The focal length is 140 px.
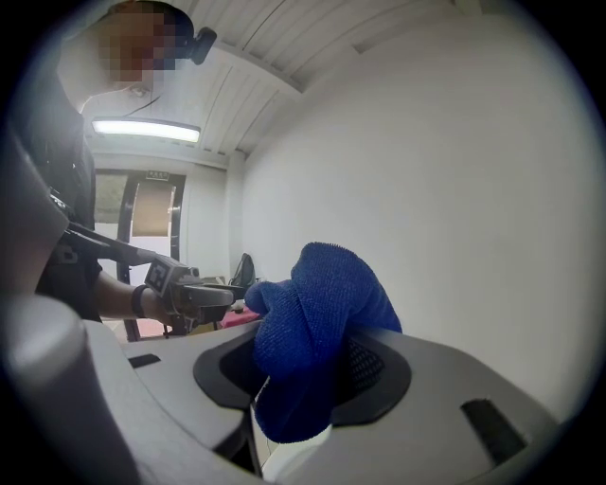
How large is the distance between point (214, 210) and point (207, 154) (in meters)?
0.902

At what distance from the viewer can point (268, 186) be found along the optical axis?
1332 mm

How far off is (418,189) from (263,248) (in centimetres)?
125.3

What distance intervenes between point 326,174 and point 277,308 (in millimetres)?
906

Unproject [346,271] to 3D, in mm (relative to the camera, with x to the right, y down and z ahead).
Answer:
(26, 19, 87)

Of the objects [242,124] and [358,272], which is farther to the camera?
[242,124]

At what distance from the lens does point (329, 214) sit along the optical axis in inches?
32.04

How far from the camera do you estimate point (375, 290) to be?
0.301 ft

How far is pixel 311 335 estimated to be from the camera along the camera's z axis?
0.236ft

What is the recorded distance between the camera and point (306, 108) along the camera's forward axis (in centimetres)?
101.5

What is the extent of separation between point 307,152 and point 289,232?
2.036 feet

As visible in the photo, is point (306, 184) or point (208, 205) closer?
point (306, 184)

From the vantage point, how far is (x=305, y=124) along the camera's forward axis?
1.005 metres

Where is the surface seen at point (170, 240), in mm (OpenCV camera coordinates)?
(-1788, -18, 1511)

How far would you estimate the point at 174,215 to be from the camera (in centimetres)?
155.7

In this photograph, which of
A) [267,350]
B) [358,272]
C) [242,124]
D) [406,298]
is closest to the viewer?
[267,350]

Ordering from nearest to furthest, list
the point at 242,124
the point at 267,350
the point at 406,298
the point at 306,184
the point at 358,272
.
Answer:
1. the point at 267,350
2. the point at 358,272
3. the point at 406,298
4. the point at 306,184
5. the point at 242,124

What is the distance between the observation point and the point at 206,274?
5.321 ft

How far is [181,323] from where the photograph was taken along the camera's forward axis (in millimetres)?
175

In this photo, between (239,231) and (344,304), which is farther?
(239,231)

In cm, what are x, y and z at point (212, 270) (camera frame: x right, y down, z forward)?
(-119.7, 37.9, 166.7)

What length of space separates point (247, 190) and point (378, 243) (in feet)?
5.399

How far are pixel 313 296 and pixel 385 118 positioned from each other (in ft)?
3.103
